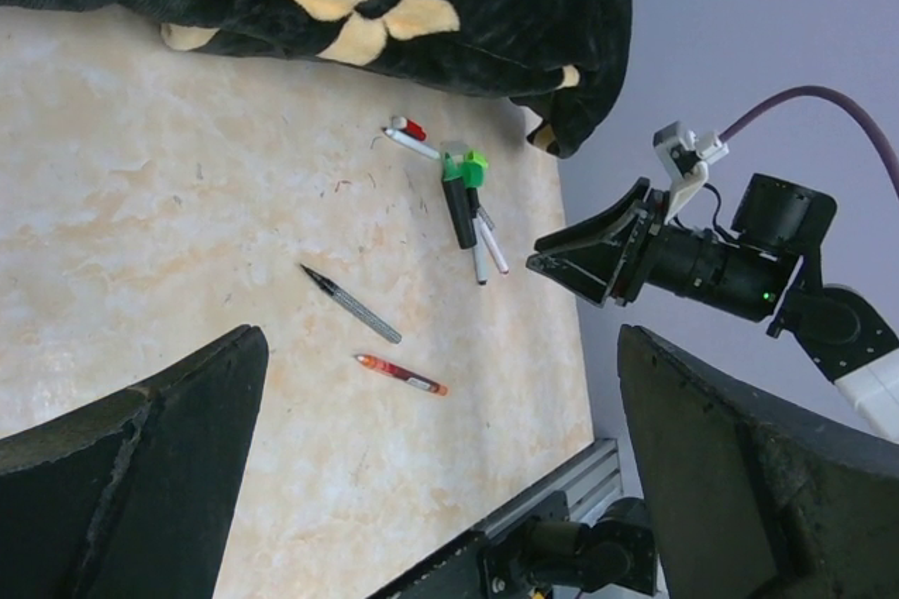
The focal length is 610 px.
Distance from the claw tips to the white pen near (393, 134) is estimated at 431 mm.
